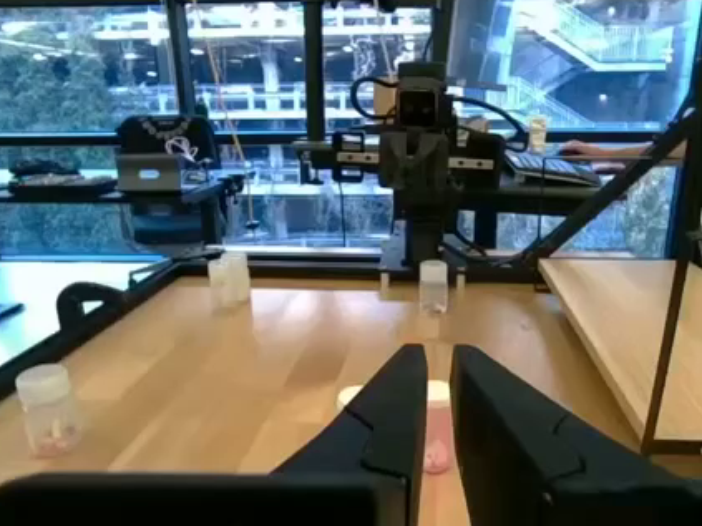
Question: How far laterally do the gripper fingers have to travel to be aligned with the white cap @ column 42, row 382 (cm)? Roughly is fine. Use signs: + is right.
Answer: -26

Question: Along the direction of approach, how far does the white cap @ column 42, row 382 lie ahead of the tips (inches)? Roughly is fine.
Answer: 9

